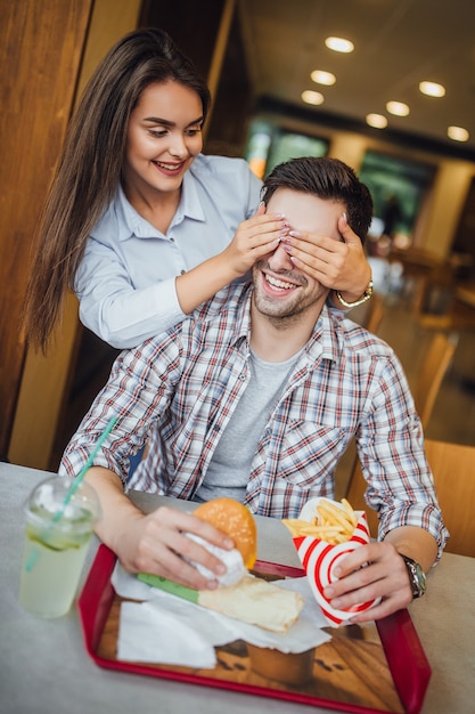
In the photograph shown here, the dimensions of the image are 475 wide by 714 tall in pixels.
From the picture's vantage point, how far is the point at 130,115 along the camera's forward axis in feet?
5.45

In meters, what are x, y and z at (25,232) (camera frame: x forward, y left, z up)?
(2.09, 0.62, 0.37)

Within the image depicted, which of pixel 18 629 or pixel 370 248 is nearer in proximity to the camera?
pixel 18 629

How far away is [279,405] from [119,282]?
488mm

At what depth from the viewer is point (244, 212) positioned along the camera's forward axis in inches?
80.3

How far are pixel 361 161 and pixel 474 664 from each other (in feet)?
47.7

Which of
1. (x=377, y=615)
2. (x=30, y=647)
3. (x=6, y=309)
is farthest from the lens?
(x=6, y=309)

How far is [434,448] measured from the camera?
65.9 inches

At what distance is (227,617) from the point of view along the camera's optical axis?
98 centimetres

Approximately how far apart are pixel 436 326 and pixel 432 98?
2.92m

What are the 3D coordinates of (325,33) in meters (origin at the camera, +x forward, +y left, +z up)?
(6.44, -0.79, 2.93)

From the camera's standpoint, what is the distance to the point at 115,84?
64.3 inches

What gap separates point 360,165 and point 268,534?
14453mm

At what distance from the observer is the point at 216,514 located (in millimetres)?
985

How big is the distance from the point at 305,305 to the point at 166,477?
500 millimetres

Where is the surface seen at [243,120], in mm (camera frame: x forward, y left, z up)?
(9078, -73, 3017)

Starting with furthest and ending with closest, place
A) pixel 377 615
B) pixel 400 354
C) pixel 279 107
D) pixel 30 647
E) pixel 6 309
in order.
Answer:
pixel 279 107 > pixel 400 354 > pixel 6 309 > pixel 377 615 > pixel 30 647

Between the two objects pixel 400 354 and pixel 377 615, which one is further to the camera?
pixel 400 354

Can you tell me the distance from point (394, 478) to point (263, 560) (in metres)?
0.43

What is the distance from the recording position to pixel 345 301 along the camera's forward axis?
167 cm

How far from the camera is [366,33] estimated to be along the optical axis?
6.10 metres

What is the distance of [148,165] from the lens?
1.71 metres

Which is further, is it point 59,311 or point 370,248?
point 370,248
